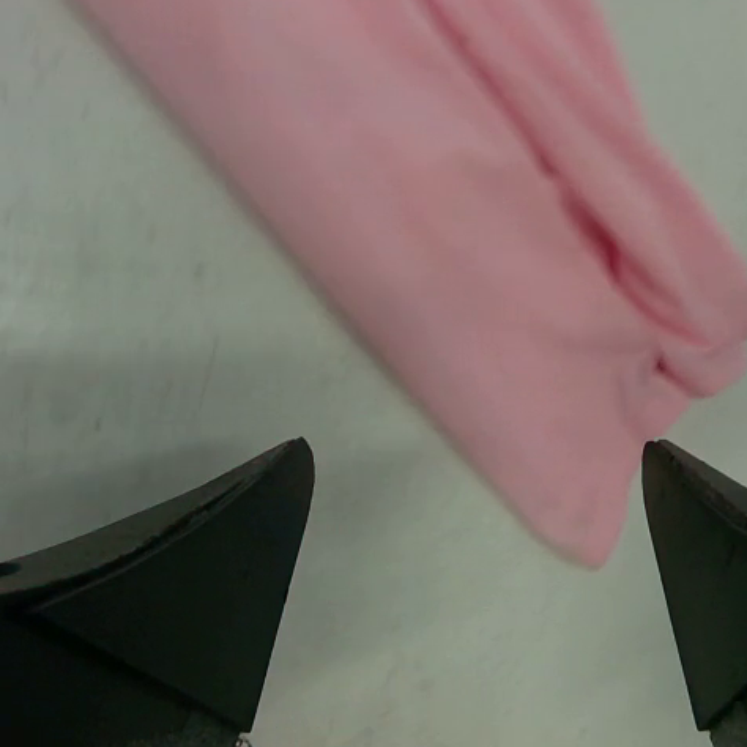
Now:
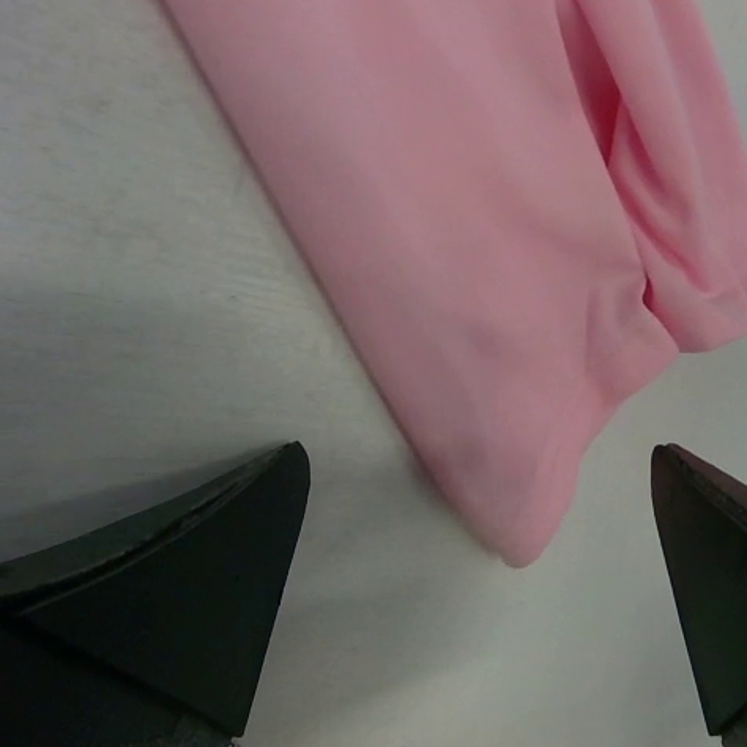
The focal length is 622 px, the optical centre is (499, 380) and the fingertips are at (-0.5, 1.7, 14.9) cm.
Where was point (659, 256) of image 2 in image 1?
[663, 331]
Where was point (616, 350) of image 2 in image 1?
[643, 407]
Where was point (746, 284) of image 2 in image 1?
[741, 330]
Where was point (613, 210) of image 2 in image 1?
[622, 313]
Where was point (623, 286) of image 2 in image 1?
[640, 360]
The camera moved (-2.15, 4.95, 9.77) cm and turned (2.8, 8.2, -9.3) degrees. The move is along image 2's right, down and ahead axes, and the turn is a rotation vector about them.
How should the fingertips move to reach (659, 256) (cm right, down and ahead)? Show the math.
Match in image 1: (663, 331)
Lens distortion: small
With the camera's turn undone = (663, 331) rotated by (-2.8, -8.2, 9.3) degrees = (574, 382)
Disparity in y = 382 - 256 = 126 px
Pixels from centre = 382 - 380 = 2 px
Depth = (focal length * move down - pixels from centre * move ahead) / disparity = (622 * 4.95 - 2 * 9.77) / 126 = (3078.9 - 19.54) / 126 = 3059.36 / 126 = 24.3 cm
Right of the camera = (x - centre x) * depth / focal length = (659 - 499) * 24.3 / 622 = 6.3 cm
Down from the camera = (y - centre y) * depth / focal length = (256 - 380) * 24.3 / 622 = -4.8 cm
From the fingertips = (right, down, depth) - fingertips = (6.3, -4.8, 24.3) - (-0.5, 1.7, 14.9) = (6.8, -6.5, 9.4) cm
Between the fingers? no
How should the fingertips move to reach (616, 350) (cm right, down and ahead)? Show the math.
Match in image 1: (643, 407)
Lens distortion: small
With the camera's turn undone = (643, 407) rotated by (-2.8, -8.2, 9.3) degrees = (544, 452)
Disparity in y = 452 - 350 = 102 px
Pixels from centre = 452 - 380 = 72 px
Depth = (focal length * move down - pixels from centre * move ahead) / disparity = (622 * 4.95 - 72 * 9.77) / 102 = (3078.9 - 703.44) / 102 = 2375.46 / 102 = 23.3 cm
Right of the camera = (x - centre x) * depth / focal length = (616 - 499) * 23.3 / 622 = 4.4 cm
Down from the camera = (y - centre y) * depth / focal length = (350 - 380) * 23.3 / 622 = -1.1 cm
From the fingertips = (right, down, depth) - fingertips = (4.4, -1.1, 23.3) - (-0.5, 1.7, 14.9) = (4.9, -2.8, 8.4) cm
Between the fingers? no
